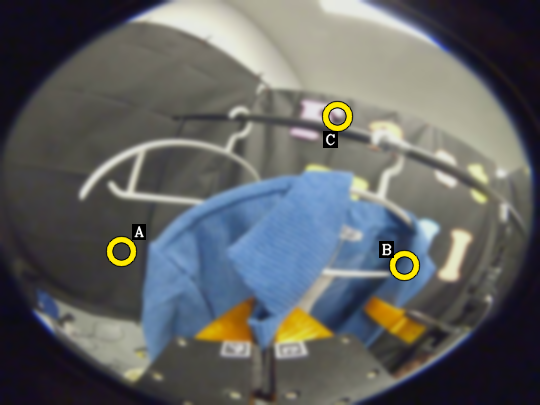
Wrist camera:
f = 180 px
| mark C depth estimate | 38in. |
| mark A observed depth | 25in. |
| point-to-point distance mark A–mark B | 42in. |
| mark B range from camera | 6in. |
